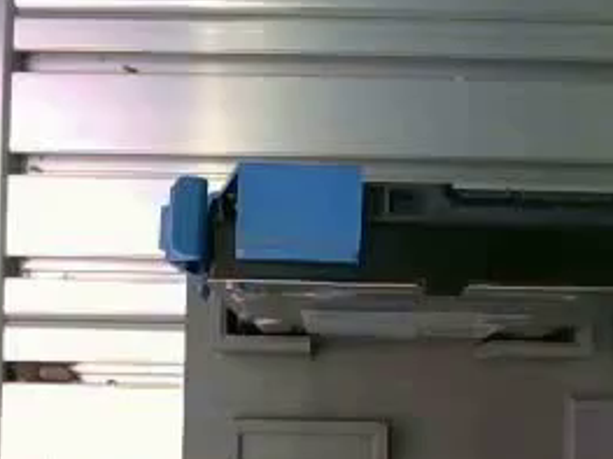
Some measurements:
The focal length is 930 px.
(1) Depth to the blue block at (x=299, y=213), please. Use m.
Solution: 0.193m
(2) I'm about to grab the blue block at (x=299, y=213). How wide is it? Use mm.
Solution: 26mm
